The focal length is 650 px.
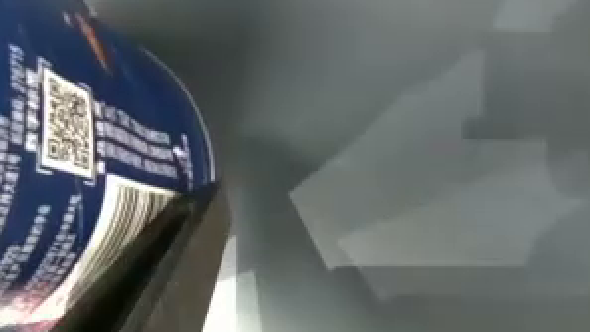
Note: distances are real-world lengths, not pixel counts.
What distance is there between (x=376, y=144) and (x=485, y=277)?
0.04 m

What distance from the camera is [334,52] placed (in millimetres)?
154

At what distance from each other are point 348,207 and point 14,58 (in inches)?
3.04

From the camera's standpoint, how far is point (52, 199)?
100 mm

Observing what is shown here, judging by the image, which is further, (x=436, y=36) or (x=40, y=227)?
(x=436, y=36)

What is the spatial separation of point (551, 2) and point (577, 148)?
0.04 m

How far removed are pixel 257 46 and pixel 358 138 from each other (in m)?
0.03

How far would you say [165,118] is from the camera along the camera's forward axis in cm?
13.2

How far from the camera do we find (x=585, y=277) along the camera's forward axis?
13.7cm

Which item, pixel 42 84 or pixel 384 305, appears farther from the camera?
pixel 384 305

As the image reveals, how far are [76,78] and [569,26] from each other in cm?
10.6

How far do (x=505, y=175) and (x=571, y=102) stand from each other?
2.3 centimetres

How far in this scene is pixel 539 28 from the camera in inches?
5.83

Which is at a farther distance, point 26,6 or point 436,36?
point 436,36

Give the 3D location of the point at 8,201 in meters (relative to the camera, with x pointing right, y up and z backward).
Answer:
(-0.036, -0.005, -0.093)

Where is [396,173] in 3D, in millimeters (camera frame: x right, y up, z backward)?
(23, -2, -148)

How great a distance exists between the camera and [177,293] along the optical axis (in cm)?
10.8

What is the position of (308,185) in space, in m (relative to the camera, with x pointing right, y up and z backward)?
(0.004, -0.005, -0.151)

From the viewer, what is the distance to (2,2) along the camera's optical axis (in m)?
0.09

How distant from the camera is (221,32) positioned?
0.522ft

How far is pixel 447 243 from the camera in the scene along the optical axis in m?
0.14
